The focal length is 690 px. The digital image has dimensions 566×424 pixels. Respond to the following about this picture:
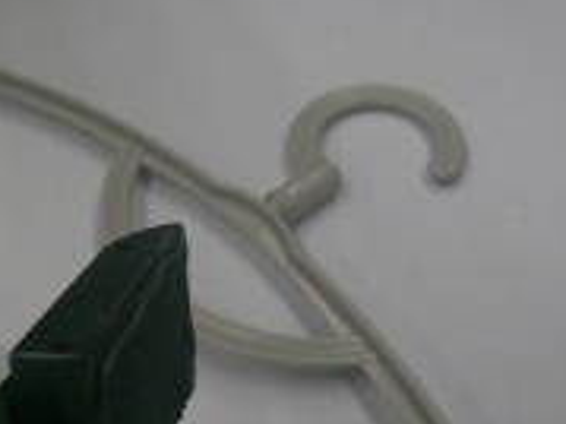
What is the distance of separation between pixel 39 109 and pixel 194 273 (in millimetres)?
102

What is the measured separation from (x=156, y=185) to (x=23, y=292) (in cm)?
5.7

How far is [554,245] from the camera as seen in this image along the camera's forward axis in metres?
0.224

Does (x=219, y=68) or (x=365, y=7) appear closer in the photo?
(x=219, y=68)

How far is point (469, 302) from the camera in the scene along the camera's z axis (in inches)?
8.38

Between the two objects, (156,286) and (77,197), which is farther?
(77,197)

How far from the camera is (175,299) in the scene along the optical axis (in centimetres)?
9.0

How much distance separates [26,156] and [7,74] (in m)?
0.036

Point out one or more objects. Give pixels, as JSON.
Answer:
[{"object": "hanger", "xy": [308, 185]}]

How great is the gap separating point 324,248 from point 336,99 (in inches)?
2.72

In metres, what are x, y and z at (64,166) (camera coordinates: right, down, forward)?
(-0.079, -0.017, 0.260)

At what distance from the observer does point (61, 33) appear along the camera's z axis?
0.311 m

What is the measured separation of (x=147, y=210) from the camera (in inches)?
9.61

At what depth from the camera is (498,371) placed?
0.197 m

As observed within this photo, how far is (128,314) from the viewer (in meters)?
0.077

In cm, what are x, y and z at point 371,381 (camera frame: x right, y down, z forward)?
(2.6, 4.9, 19.6)

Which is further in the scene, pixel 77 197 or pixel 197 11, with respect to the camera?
pixel 197 11

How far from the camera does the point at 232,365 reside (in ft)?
0.669
